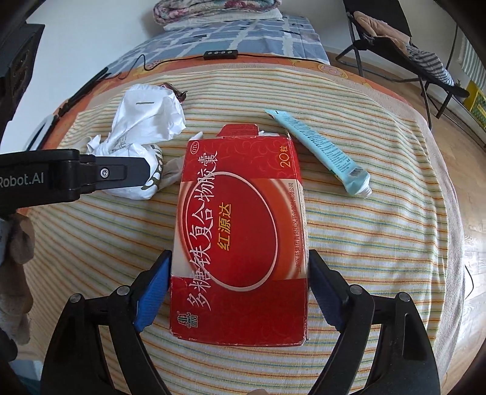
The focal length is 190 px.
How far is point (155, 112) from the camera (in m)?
0.133
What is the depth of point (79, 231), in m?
0.132
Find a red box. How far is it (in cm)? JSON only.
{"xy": [238, 280], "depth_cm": 8.9}
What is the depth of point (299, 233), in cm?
9.5
